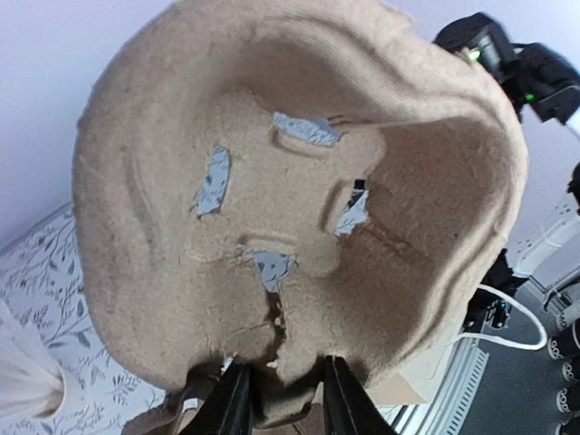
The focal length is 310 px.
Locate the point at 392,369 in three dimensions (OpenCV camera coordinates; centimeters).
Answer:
(3.5, 5.2, 9.1)

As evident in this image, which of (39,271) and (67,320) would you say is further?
(39,271)

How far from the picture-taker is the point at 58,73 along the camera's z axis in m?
0.364

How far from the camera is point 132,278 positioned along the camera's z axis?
0.061m

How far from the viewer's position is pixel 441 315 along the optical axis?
8.2cm

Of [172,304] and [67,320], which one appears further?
[67,320]

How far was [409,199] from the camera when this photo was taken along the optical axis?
90 millimetres

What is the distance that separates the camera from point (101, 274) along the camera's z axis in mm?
58

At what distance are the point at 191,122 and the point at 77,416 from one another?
0.496m

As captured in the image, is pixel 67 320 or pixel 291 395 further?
pixel 67 320

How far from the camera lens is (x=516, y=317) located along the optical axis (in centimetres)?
58.9

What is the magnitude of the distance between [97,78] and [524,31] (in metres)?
0.824

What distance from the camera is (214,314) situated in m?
0.088

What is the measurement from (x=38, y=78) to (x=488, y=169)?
0.551 meters

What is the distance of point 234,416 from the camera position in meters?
0.065

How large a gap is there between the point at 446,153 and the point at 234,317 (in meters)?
0.079

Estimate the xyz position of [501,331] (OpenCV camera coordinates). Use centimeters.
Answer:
(49.2, 27.1, 55.8)

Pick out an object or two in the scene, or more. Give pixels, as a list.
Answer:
- carrier (299, 190)
